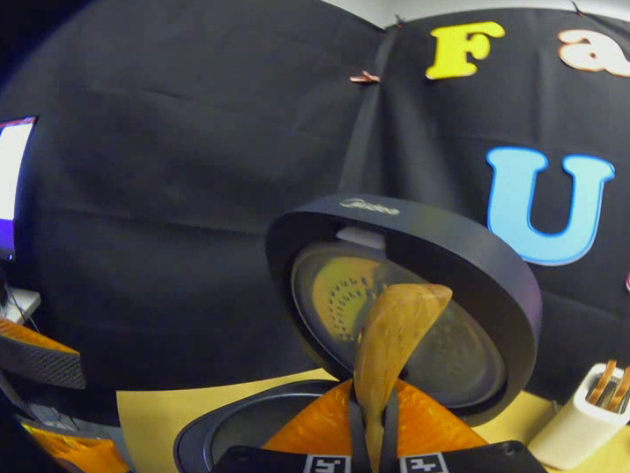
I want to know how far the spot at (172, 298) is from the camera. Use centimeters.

89.6 cm.

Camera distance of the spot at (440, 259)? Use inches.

About 4.7 in.

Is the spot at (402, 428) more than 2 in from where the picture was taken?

Yes

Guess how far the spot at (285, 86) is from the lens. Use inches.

It's about 34.9 in away.

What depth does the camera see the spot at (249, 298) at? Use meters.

Maybe 1.068 m.

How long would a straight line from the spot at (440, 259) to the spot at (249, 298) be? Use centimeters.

About 103.4 cm.

